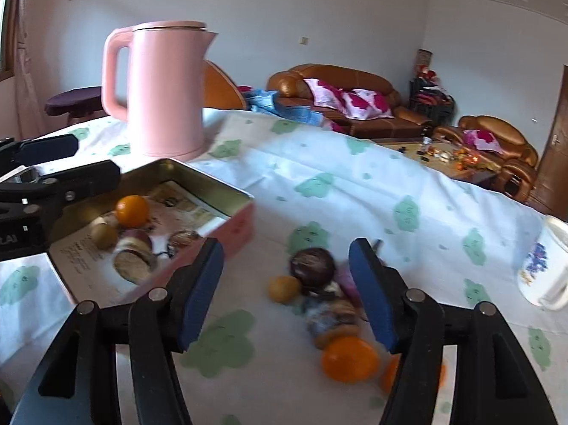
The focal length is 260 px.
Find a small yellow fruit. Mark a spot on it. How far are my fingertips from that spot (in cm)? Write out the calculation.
Where the fingertips would meet: at (287, 247), depth ≈ 12.9 cm
Small yellow fruit: at (284, 289), depth ≈ 19.9 cm
Forward = object depth - fingertip depth = 19.9 - 12.9 = 7.0 cm
Right of the fingertips ≈ -0.2 cm
Down from the fingertips ≈ 5.6 cm
Distance = sqrt(forward^2 + right^2 + down^2) = sqrt(7.0^2 + (-0.2)^2 + 5.6^2) = 9.0 cm
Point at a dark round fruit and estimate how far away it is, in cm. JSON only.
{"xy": [312, 265], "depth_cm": 22.0}
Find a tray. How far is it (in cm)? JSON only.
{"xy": [209, 180], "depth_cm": 29.3}
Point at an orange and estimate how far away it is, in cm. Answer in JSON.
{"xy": [350, 357], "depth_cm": 13.8}
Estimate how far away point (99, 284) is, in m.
0.17
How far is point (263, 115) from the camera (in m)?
0.50
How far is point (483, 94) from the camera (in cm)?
303.8
